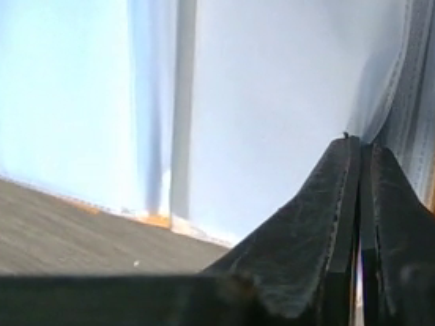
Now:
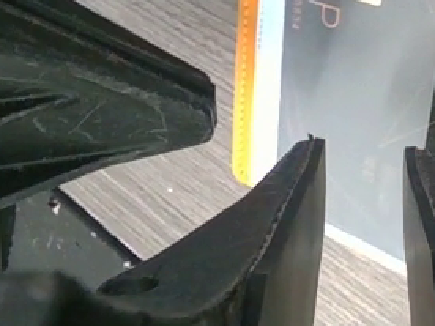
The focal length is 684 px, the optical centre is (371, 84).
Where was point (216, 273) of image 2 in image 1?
on the gripper
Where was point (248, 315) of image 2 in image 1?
on the gripper
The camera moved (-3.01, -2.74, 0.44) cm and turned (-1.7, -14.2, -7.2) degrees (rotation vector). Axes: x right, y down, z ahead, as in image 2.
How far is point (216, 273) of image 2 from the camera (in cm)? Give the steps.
Match in image 1: it moves with the camera, so can't triangulate
Depth ≈ 7.8 cm
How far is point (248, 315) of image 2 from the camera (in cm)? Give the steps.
Match in image 1: it moves with the camera, so can't triangulate
Depth ≈ 7.1 cm
